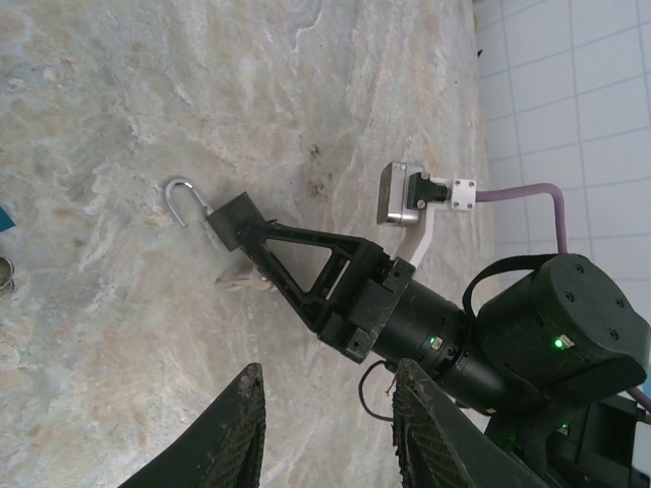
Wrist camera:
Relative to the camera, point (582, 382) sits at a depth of 0.202 meters.
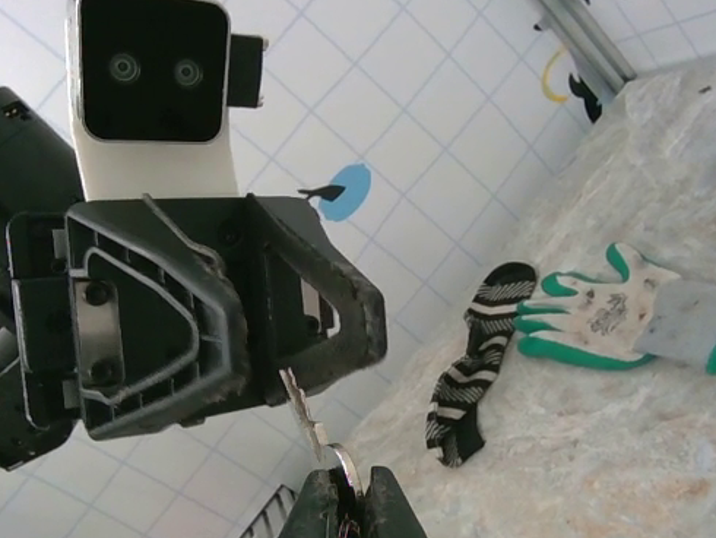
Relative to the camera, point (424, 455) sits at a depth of 0.590 meters.
